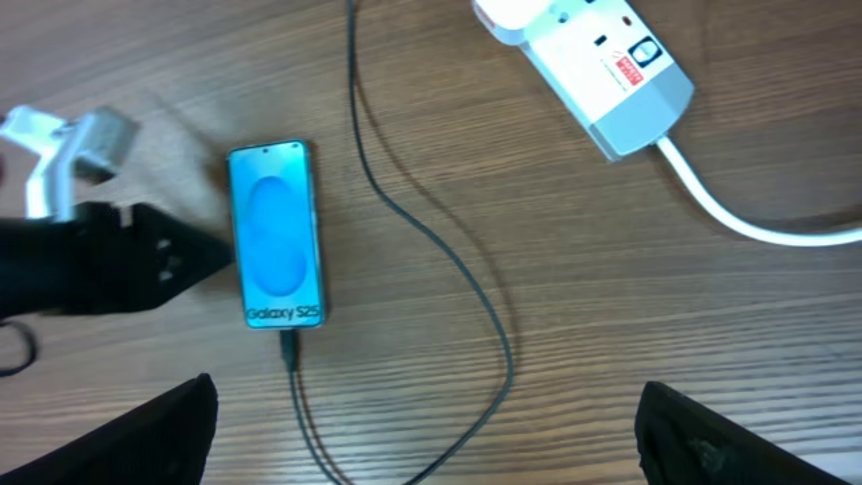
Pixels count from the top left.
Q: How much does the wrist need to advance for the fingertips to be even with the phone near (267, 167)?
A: 26.1 centimetres.
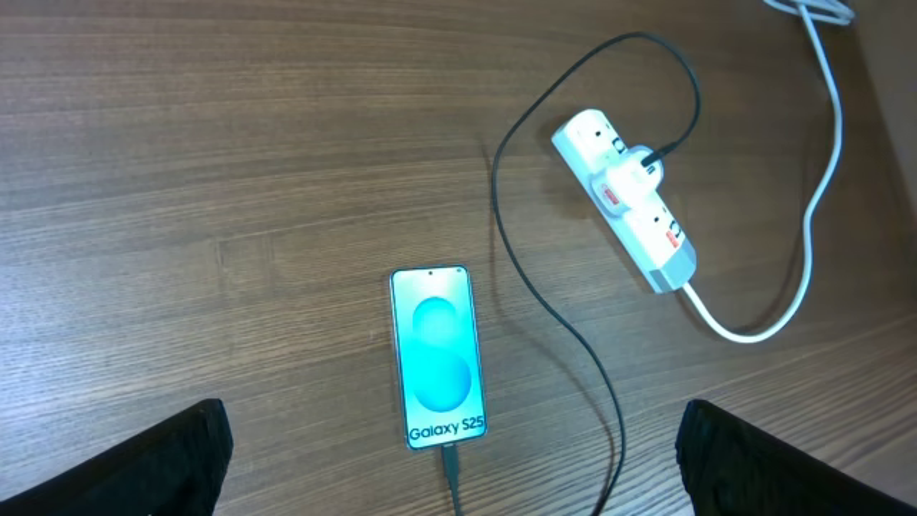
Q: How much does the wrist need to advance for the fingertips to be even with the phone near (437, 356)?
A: 24.2 centimetres.
